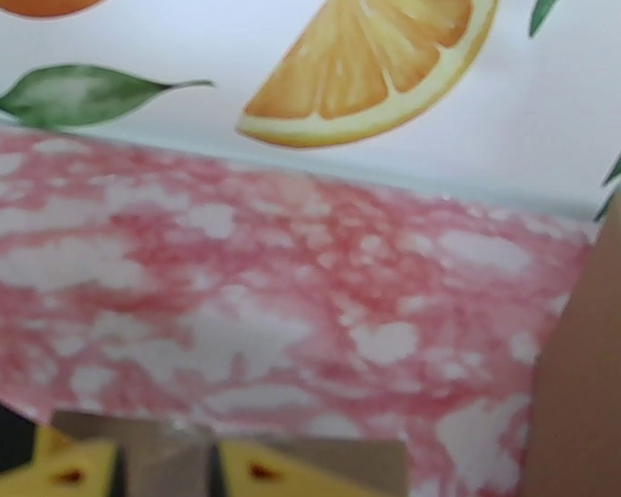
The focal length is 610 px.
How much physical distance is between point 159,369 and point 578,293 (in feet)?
0.950

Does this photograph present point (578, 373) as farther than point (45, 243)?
No

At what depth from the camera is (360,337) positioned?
1.452 feet

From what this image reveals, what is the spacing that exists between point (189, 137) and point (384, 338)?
300 mm

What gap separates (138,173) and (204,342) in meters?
0.213

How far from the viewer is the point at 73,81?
589 millimetres

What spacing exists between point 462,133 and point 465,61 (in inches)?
2.81

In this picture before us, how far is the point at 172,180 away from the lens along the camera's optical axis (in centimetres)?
55.7

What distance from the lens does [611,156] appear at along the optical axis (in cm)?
50.5

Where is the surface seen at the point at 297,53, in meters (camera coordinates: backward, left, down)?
(-0.513, 0.008, -0.170)

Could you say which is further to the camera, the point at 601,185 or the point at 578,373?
the point at 601,185

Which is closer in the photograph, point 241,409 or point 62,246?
point 241,409

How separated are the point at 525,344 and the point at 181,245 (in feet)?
0.968

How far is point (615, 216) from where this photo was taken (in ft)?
1.002

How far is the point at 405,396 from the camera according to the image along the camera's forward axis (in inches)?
16.03

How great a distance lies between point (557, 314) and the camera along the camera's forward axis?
460 mm

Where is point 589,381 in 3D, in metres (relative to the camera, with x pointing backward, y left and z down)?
(-0.292, -0.156, 0.075)

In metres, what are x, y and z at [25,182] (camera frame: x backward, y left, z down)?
(-0.546, 0.279, -0.063)

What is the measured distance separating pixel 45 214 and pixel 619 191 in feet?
1.814

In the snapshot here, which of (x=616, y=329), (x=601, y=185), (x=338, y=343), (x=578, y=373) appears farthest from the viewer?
(x=601, y=185)

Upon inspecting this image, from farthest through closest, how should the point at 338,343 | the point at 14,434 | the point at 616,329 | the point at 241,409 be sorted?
the point at 338,343 > the point at 241,409 > the point at 616,329 > the point at 14,434

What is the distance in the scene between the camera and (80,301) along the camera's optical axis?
450 mm

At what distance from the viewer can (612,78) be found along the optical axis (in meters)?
0.454
